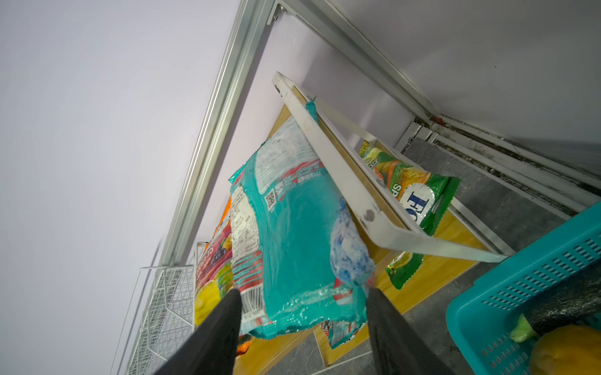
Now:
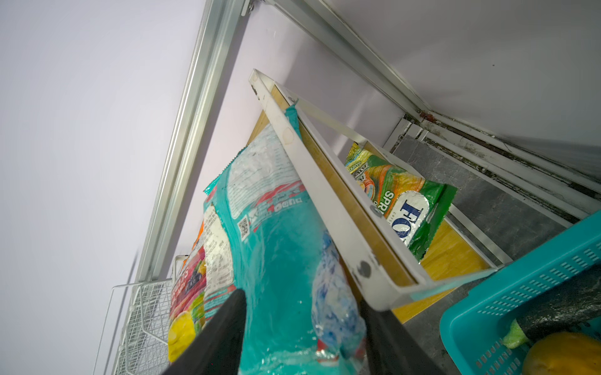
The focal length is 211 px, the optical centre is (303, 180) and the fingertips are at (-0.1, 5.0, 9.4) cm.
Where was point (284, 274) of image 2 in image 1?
[307, 229]
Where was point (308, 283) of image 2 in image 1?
[327, 234]
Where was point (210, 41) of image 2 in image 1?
[238, 48]
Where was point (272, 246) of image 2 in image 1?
[296, 209]
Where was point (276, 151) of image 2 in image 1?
[298, 137]
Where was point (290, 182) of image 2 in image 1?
[311, 160]
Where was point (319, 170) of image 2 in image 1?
[336, 150]
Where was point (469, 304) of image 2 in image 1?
[474, 294]
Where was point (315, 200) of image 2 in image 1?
[331, 172]
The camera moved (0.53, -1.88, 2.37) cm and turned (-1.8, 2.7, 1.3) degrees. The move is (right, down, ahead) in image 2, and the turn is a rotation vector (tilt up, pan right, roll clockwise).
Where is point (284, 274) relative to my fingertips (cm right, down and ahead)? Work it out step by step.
Same point in image 1: (307, 229)
Lens distortion: small
Without the rotation = (307, 229) rotated by (1.8, -2.7, -1.3) degrees = (298, 222)
Shift in y = 222 - 274 = -52 px
Pixels from centre = 222 - 180 = 42 px
Depth = (focal length × move down - pixels from centre × move ahead) / shift = (211 × (-1.88) - 42 × 2.37) / (-52) = (-396.68 - 99.54) / (-52) = -496.22 / (-52) = 9.5 cm
Right of the camera ≈ -0.9 cm
Down from the camera ≈ 4.0 cm
From the fingertips = (right, down, depth) - fingertips = (-0.9, 4.0, 9.5) - (-0.1, 5.0, 9.4) = (-0.8, -1.0, 0.1) cm
Between the fingers? maybe
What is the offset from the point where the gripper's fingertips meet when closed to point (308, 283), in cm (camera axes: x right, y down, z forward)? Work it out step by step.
Same point in image 1: (327, 234)
Lens distortion: small
Without the rotation = (327, 234) rotated by (1.8, -2.7, -1.3) degrees = (318, 226)
Shift in y = 226 - 283 = -57 px
Pixels from centre = 226 - 180 = 46 px
Depth = (focal length × move down - pixels from centre × move ahead) / shift = (211 × (-1.88) - 46 × 2.37) / (-57) = (-396.68 - 109.02) / (-57) = -505.7 / (-57) = 8.9 cm
Right of the camera ≈ 0.2 cm
Down from the camera ≈ 4.1 cm
From the fingertips = (right, down, depth) - fingertips = (0.2, 4.1, 8.9) - (-0.1, 5.0, 9.4) = (0.3, -0.9, -0.5) cm
Between the fingers? maybe
